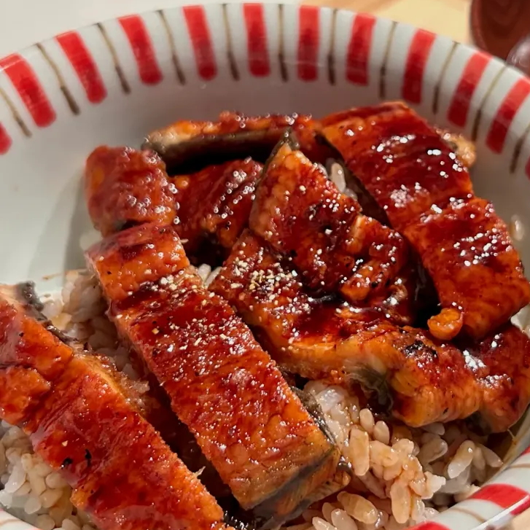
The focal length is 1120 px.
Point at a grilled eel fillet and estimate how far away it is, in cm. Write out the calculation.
Position in the image: (380, 346)
Edge pixels: (213, 282), (525, 404)
Size in pixels = √((525 - 213)² + (404 - 282)²) = 335 px
Real size ≈ 8.0 cm
Depth = focal length · real size / size in pixels = 1120 · 8.0 / 335 = 26.7 cm
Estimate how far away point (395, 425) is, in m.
0.27
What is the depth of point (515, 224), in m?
0.31
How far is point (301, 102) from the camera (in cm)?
33.2
